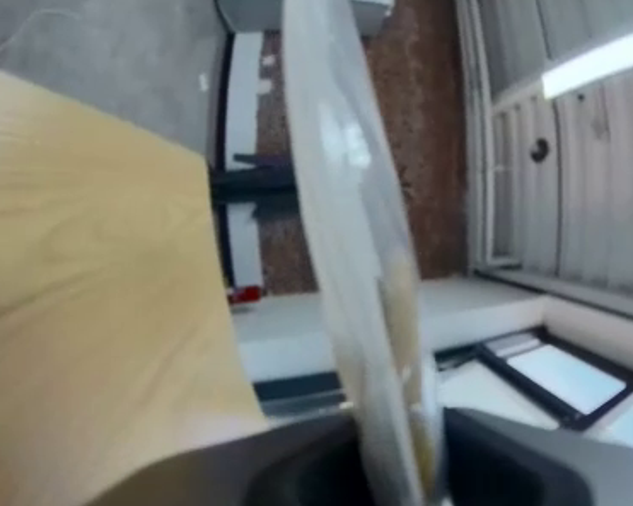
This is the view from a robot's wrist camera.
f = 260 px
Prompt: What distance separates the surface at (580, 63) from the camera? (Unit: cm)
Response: About 83.0 centimeters

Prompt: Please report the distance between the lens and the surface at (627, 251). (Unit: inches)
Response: About 33.3 inches

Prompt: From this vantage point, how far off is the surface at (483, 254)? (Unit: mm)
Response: About 2060 millimeters

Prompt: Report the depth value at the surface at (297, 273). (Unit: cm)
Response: About 235.4 centimeters

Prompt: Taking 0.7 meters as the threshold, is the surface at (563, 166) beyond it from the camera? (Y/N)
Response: Y

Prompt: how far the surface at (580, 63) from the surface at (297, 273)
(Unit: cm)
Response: About 265.5 centimeters

